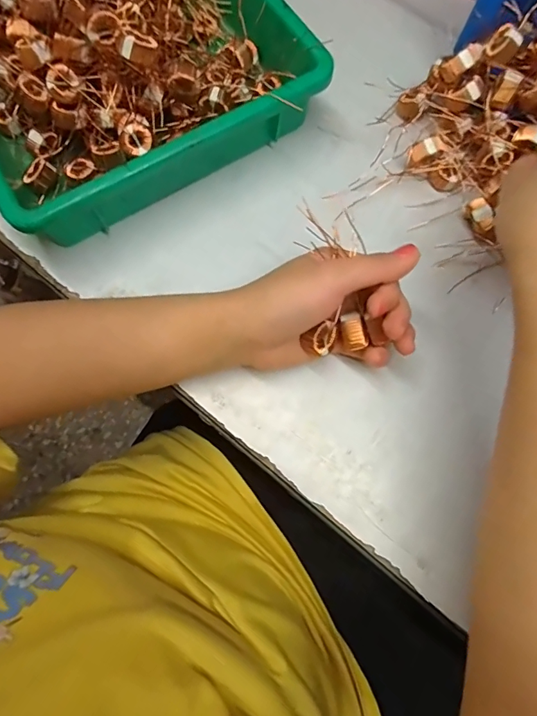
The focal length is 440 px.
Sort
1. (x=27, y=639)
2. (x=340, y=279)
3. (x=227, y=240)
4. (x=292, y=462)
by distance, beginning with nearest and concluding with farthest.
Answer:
(x=27, y=639), (x=340, y=279), (x=292, y=462), (x=227, y=240)

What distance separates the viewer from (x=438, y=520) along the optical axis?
29.0cm

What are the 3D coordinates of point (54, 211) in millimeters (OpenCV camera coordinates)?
(-133, -91, 263)

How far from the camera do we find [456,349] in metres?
0.31

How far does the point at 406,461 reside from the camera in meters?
0.30

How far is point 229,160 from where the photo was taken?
32.9 centimetres

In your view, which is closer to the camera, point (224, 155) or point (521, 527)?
point (521, 527)

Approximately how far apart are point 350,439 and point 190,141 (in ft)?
0.74

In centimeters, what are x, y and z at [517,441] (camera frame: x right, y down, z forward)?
(11.6, 3.8, 20.9)

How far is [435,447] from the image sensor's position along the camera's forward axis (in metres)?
0.30

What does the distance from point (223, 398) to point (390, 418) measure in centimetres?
11.6

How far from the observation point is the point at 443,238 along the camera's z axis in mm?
330

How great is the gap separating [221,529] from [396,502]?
15.6 cm

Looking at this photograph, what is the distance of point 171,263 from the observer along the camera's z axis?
1.115 feet

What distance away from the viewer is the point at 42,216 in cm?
26.1

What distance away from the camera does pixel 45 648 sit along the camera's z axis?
193 mm

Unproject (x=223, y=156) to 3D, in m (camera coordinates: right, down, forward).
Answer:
(-0.034, -0.153, 0.318)

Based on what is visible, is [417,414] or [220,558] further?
[220,558]

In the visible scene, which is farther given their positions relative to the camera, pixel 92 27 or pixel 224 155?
pixel 224 155

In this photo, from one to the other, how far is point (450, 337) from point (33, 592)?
0.29 meters

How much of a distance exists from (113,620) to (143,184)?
0.25 m

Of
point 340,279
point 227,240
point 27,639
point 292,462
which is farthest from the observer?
point 227,240

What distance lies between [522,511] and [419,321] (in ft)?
0.49
